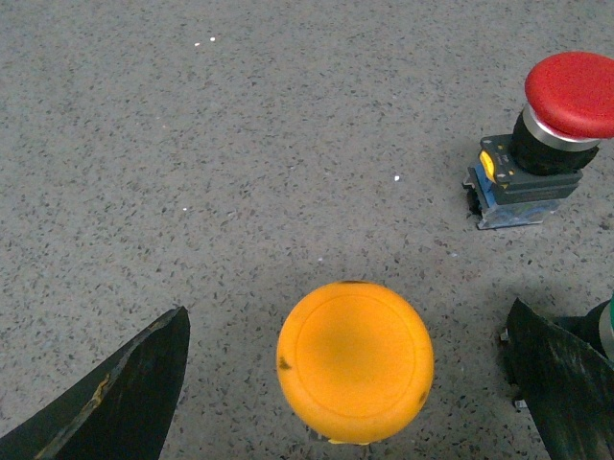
Input: Is the list [the red button at [574, 94], the yellow button at [354, 361]] already sorted by image x from smallest to largest, with x growing rightward?
Output: no
Input: Which sits closer to the frame's right border: the red button at [574, 94] or the yellow button at [354, 361]?
Output: the red button
Input: If a photographer sorted just the red button at [574, 94] and the yellow button at [354, 361] into near and far layers, would the red button at [574, 94] go in the foreground or the background?
Output: the background
Input: Suppose one were moved onto the camera's line of sight to the other, both keeping their distances. Which of the red button at [574, 94] or the yellow button at [354, 361] would be blocked?
Output: the red button
